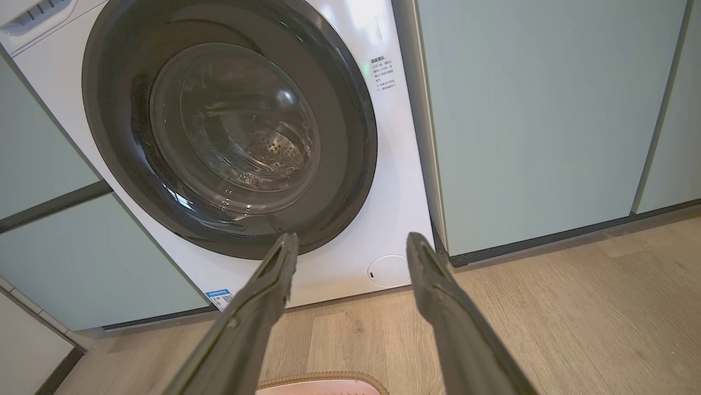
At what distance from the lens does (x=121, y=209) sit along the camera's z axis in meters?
0.58

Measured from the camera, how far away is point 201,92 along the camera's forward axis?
467 millimetres

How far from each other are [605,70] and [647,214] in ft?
1.31

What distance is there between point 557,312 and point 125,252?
3.265 ft

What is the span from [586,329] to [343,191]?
1.783 ft

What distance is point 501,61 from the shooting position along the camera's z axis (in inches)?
17.38

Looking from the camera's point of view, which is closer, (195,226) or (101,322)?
(195,226)

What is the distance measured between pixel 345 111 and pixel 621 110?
520 mm

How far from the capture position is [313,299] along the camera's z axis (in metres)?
0.71

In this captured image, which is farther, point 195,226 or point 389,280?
point 389,280

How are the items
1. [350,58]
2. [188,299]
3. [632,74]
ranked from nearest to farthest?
[350,58]
[632,74]
[188,299]

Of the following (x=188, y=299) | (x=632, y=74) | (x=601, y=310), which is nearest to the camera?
(x=632, y=74)

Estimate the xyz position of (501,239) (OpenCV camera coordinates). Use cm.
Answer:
(35.7, 10.5, 62.8)

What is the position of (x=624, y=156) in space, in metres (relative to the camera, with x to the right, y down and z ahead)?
(0.564, -0.078, 0.529)

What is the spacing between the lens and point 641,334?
0.46 meters

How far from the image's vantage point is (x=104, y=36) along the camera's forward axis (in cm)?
38.7

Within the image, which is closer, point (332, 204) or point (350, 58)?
point (350, 58)

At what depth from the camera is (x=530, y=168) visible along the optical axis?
1.758 feet

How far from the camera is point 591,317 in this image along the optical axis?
518 mm

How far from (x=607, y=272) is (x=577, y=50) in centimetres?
48.5

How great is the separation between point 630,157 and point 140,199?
3.251ft

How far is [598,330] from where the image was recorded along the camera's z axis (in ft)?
1.62

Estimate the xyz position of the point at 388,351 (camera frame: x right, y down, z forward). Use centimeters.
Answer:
(8.6, 34.2, 58.5)
